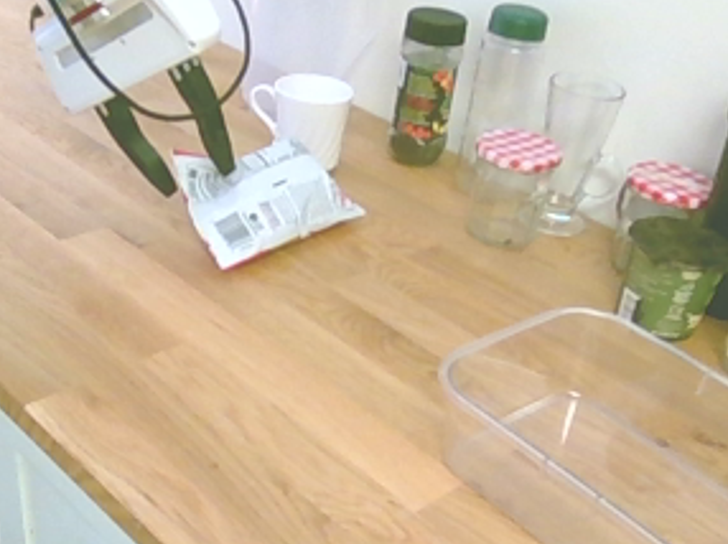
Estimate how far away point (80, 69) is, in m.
0.865
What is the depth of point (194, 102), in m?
0.818
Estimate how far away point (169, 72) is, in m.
0.814
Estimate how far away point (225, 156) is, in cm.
85.0
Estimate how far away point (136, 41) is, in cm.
80.5
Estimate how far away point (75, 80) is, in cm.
87.7
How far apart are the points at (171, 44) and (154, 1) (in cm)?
3.5
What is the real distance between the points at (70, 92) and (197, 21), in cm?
17.7
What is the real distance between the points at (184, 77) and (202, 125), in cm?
4.1
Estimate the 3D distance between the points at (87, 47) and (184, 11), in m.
0.124
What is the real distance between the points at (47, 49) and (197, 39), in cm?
17.8
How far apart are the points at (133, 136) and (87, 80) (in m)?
0.060
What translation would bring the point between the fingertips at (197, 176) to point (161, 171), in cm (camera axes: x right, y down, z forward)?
-3.5, -1.0, 2.3
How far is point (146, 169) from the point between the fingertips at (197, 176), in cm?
5.2
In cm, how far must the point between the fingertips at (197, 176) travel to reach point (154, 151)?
5.3
